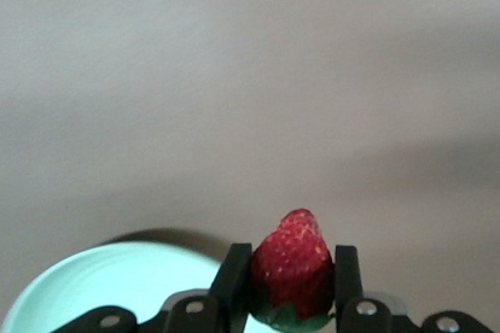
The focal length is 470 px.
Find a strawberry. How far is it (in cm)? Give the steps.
Location: (292, 267)
Opposite edges: (291, 211), (291, 332)
Span in the image = 332 − 211 = 121 px
True span ≈ 3.7 cm
Depth = focal length × true span / span in the image = 470 × 3.7 / 121 = 14.4 cm
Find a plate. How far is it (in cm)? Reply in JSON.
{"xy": [76, 294], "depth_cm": 32.1}
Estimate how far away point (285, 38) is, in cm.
29.4
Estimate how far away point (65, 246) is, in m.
0.321
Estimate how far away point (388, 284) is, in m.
0.320
